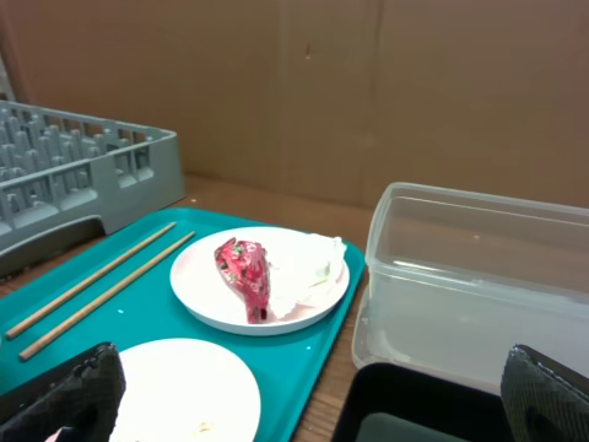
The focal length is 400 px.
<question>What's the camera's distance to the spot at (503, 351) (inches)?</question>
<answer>Estimated at 11.2 inches.</answer>
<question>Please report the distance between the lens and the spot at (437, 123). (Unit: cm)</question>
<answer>That's 54.6 centimeters.</answer>
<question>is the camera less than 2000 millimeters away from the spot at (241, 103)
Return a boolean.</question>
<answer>true</answer>
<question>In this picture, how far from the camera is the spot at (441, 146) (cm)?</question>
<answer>The spot at (441, 146) sits about 55.6 centimeters away.</answer>
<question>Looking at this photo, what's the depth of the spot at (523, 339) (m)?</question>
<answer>About 0.273 meters.</answer>
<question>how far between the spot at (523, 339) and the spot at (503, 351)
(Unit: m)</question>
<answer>About 0.018 meters, straight-line.</answer>
